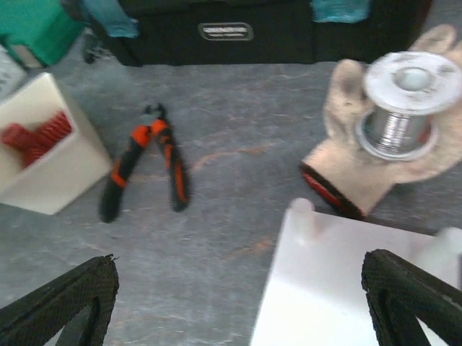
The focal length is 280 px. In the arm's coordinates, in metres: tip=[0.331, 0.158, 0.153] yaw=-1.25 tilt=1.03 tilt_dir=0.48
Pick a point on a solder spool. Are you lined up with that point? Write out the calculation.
Solder spool: pixel (411, 86)
Where the gripper would land if lowered straight down: (278, 305)
Offset right in the picture ≈ 0.113 m
Offset up in the picture ≈ 0.135 m
Picture right, in the arm's axes = (cos(yaw), sin(yaw)) = (cos(-1.25), sin(-1.25)) = (0.315, -0.949)
Picture up, in the arm's axes = (-sin(yaw), cos(yaw)) = (0.949, 0.315)
Move = offset right × picture right + offset up × picture up = 0.113 × (0.315, -0.949) + 0.135 × (0.949, 0.315) = (0.164, -0.065) m
Target = tip + move = (0.331, 0.158) + (0.164, -0.065) = (0.495, 0.093) m
Length of the move = √(0.164² + (-0.065)²) = 0.176 m
Lined up (within 0.02 m)? 0.176 ≥ 0.02, so no
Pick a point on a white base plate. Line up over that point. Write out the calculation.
White base plate: pixel (313, 303)
Where the gripper would land if lowered straight down: (278, 305)
Offset right in the picture ≈ 0.025 m
Offset up in the picture ≈ 0.001 m
Picture right, in the arm's axes = (cos(yaw), sin(yaw)) = (cos(-1.25), sin(-1.25)) = (0.315, -0.949)
Picture up, in the arm's axes = (-sin(yaw), cos(yaw)) = (0.949, 0.315)
Move = offset right × picture right + offset up × picture up = 0.025 × (0.315, -0.949) + 0.001 × (0.949, 0.315) = (0.009, -0.023) m
Target = tip + move = (0.331, 0.158) + (0.009, -0.023) = (0.340, 0.135) m
Length of the move = √(0.009² + (-0.023)²) = 0.025 m
Lined up to begin with (within 0.02 m)? 0.025 ≥ 0.02, so no
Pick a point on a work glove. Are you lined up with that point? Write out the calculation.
Work glove: pixel (349, 176)
Where the gripper would land if lowered straight down: (278, 305)
Offset right in the picture ≈ 0.066 m
Offset up in the picture ≈ 0.095 m
Picture right, in the arm's axes = (cos(yaw), sin(yaw)) = (cos(-1.25), sin(-1.25)) = (0.315, -0.949)
Picture up, in the arm's axes = (-sin(yaw), cos(yaw)) = (0.949, 0.315)
Move = offset right × picture right + offset up × picture up = 0.066 × (0.315, -0.949) + 0.095 × (0.949, 0.315) = (0.111, -0.033) m
Target = tip + move = (0.331, 0.158) + (0.111, -0.033) = (0.442, 0.125) m
Length of the move = √(0.111² + (-0.033)²) = 0.116 m
Lined up (within 0.02 m)? 0.116 ≥ 0.02, so no
